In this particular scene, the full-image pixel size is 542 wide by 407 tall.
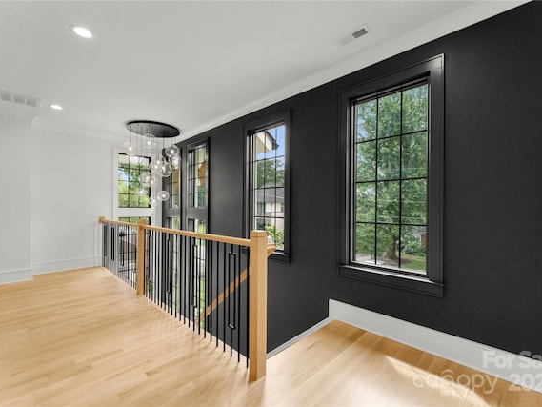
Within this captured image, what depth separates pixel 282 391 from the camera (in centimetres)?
173

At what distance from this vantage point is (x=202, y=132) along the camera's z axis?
5110 mm

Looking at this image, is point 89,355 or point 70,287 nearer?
point 89,355

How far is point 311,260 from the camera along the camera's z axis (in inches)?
121

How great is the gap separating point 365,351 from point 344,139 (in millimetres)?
1975

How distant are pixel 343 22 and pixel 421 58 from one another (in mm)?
747

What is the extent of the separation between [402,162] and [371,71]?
962 mm

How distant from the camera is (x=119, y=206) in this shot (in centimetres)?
574

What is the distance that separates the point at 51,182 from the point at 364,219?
5.42 m

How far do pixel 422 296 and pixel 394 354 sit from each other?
52 centimetres

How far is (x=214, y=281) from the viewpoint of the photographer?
4.72 m

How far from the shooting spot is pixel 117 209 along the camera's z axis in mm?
5673

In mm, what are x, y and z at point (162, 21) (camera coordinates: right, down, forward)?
(-874, -1467, 2159)

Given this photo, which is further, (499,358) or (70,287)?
(70,287)

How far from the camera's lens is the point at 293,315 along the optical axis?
10.6 ft

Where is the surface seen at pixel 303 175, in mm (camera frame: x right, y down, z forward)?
(390, -329, 3167)

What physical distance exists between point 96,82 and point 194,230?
9.93 ft

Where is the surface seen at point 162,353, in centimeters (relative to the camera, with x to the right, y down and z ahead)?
(-89, 123, 220)

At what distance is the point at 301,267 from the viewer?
3.18 metres

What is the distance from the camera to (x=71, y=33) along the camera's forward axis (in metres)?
2.31

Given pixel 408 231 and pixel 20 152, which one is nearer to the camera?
pixel 408 231

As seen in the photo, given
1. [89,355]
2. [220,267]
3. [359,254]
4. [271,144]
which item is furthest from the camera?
[220,267]

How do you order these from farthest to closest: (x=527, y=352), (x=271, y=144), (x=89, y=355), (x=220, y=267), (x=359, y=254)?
(x=220, y=267) > (x=271, y=144) > (x=359, y=254) > (x=89, y=355) > (x=527, y=352)
